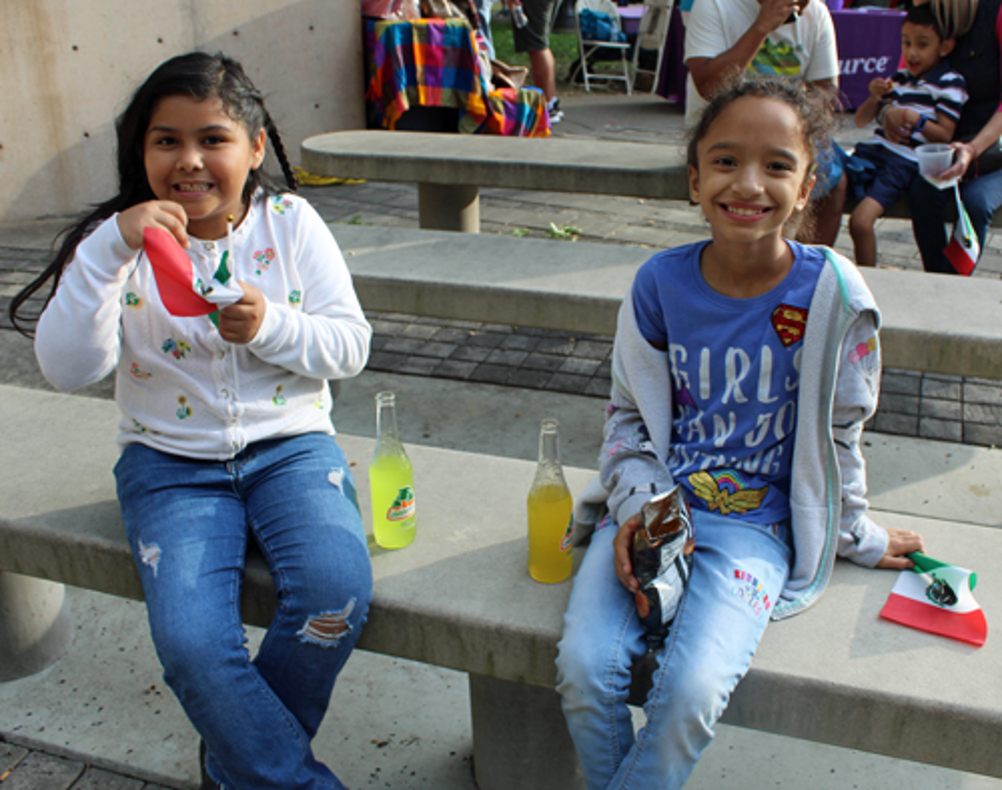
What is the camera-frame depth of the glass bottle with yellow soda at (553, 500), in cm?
188.0
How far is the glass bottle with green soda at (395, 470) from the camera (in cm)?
200.6
